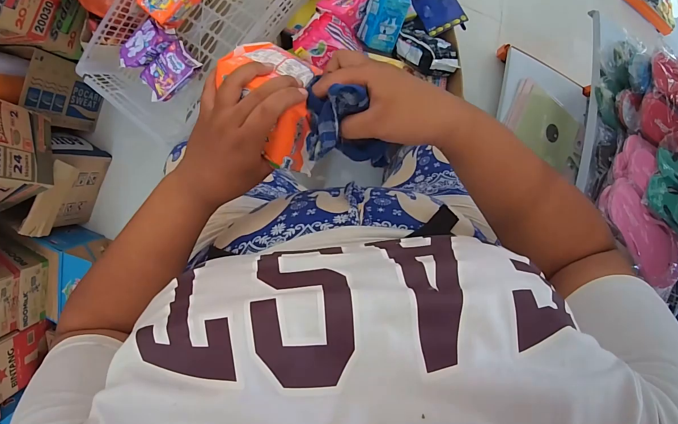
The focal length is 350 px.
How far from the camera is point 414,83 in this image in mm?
267

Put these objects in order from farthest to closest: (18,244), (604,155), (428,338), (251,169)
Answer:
(18,244) → (604,155) → (251,169) → (428,338)

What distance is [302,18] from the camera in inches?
28.22

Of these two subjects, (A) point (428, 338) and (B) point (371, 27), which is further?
(B) point (371, 27)

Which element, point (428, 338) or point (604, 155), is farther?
point (604, 155)

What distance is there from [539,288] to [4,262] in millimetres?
1160

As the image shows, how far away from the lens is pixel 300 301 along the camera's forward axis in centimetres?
17.4

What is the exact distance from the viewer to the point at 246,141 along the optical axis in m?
0.290

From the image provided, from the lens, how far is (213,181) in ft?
0.998

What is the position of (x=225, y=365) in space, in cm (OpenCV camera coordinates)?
(-5.4, 7.6, 15.2)

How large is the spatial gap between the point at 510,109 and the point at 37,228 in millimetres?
1460

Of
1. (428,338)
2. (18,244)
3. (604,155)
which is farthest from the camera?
(18,244)

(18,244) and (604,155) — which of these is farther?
(18,244)

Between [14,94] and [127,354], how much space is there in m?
0.967

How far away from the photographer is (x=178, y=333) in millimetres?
166

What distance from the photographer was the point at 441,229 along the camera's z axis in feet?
1.105

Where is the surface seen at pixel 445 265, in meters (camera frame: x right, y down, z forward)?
(0.064, 0.031, 0.199)

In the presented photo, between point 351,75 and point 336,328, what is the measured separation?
21.2cm

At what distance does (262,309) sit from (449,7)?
75.8 centimetres

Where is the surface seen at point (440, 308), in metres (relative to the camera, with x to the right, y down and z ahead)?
(0.056, 0.051, 0.177)

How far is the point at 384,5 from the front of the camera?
1.994 feet

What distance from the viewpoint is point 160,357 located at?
0.158 m

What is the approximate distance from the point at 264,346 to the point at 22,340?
1071 mm
